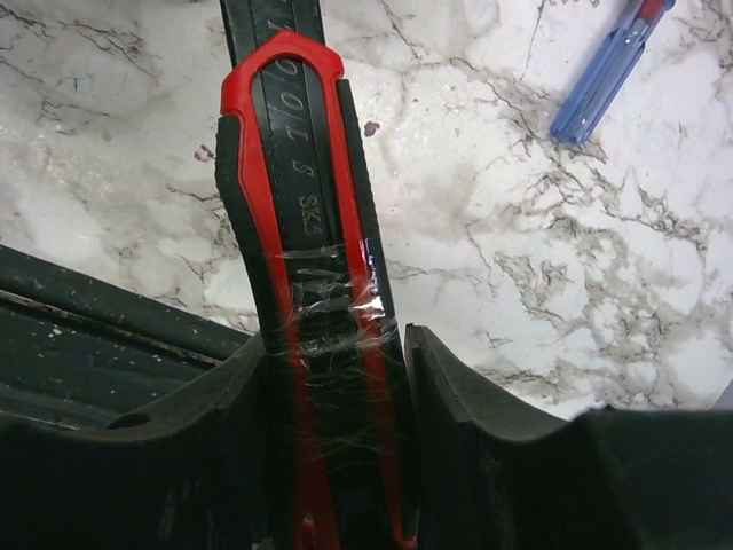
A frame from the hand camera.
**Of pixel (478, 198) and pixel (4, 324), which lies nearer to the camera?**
Pixel (4, 324).

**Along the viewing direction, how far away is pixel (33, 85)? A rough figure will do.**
198 mm.

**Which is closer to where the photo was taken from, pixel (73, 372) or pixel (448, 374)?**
Pixel (448, 374).

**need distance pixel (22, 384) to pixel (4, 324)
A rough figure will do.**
36 mm.

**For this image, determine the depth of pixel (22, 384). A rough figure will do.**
241 mm.

